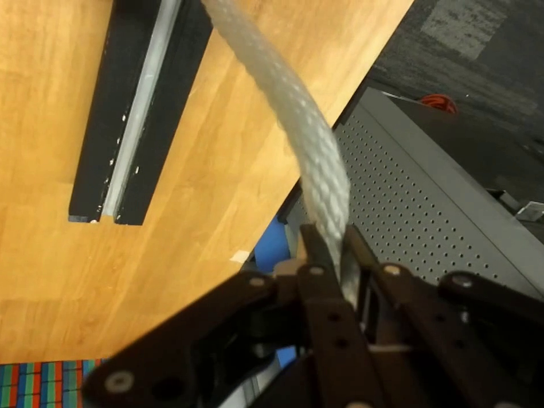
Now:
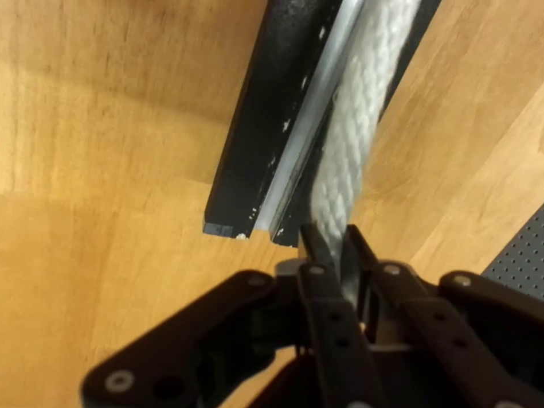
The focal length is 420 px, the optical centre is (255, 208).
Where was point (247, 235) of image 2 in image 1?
[97, 220]
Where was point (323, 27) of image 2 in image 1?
[124, 115]
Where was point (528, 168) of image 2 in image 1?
[280, 164]
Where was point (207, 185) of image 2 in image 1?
[70, 184]
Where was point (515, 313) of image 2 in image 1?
on the gripper
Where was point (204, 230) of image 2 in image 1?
[69, 219]
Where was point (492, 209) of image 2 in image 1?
[265, 188]
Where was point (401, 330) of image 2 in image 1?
on the gripper
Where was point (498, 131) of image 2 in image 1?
[257, 145]
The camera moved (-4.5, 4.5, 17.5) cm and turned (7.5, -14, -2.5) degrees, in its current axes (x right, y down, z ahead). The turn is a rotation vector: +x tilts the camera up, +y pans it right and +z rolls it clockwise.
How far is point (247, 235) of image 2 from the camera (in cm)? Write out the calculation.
Match in image 1: (97, 220)
Lens distortion: small
With the camera's turn undone = (97, 220) rotated by (-7.5, 14, 2.5) degrees = (204, 269)
Shift in x = 204 - 247 = -43 px
Pixels from centre = 204 - 255 = -51 px
Depth = (focal length × move right - pixels from centre × move ahead) / shift = (420 × (-4.5) - (-51) × 17.5) / (-43) = (-1890 - (-892.5)) / (-43) = -997.5 / (-43) = 23.2 cm
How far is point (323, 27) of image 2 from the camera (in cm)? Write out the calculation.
Match in image 1: (124, 115)
Lens distortion: small
With the camera's turn undone = (124, 115) rotated by (-7.5, 14, 2.5) degrees = (235, 171)
Shift in y = 171 - 27 = 144 px
Pixels from centre = 171 - 208 = -37 px
Depth = (focal length × move down - pixels from centre × move ahead) / shift = (420 × 4.5 - (-37) × 17.5) / 144 = (1890 - (-647.5)) / 144 = 2537.5 / 144 = 17.6 cm
